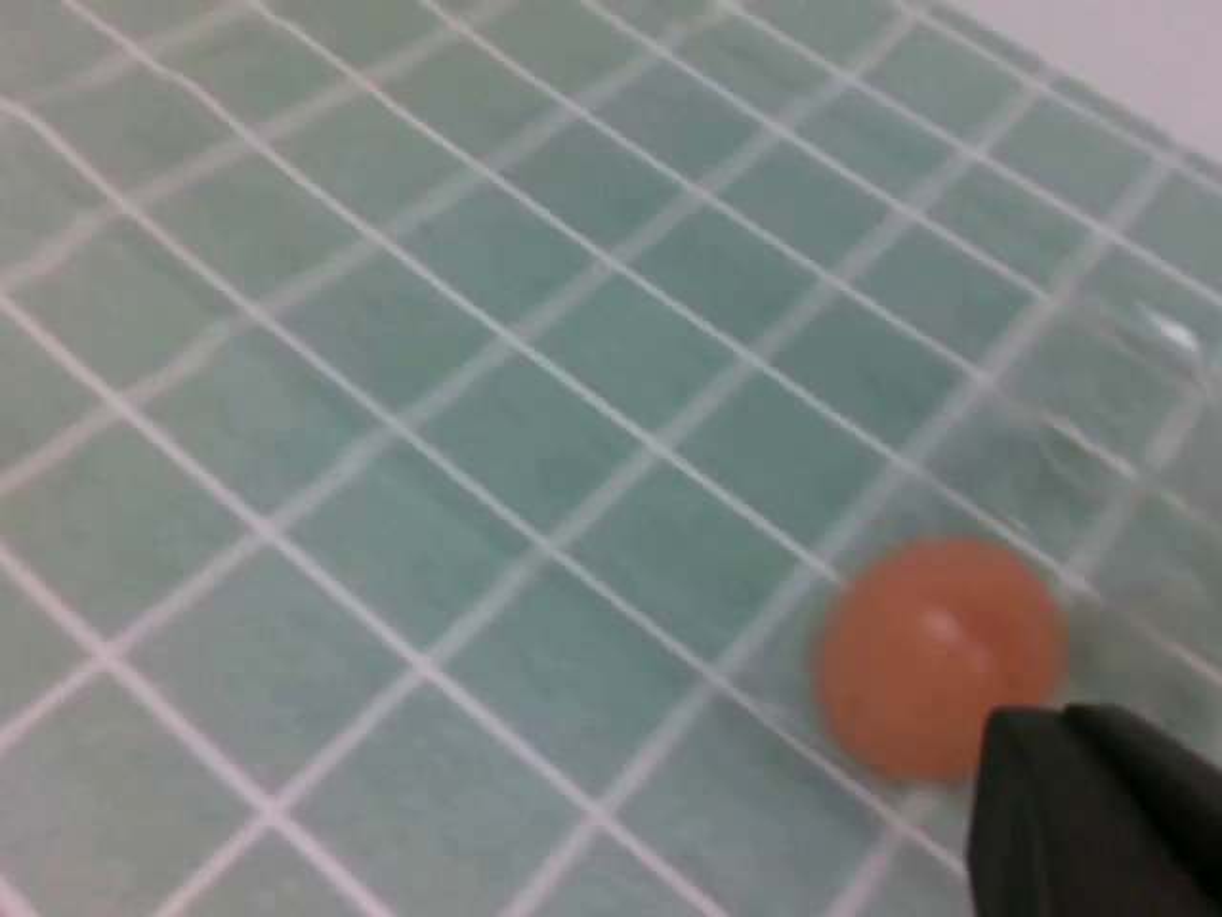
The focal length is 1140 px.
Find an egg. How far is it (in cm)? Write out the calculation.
Pixel: (940, 654)
Edge pixels: (840, 746), (1030, 565)
Size in pixels = sqrt((1030 - 840)**2 + (746 - 565)**2) = 262 px
Real size ~ 5.5 cm
Distance from the camera = focal length * real size / size in pixels = 1140 * 5.5 / 262 = 23.9 cm
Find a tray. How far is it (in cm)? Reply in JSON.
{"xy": [1146, 384], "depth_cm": 31.3}
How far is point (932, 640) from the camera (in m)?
0.23
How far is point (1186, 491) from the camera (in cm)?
29.4
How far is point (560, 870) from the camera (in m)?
0.22
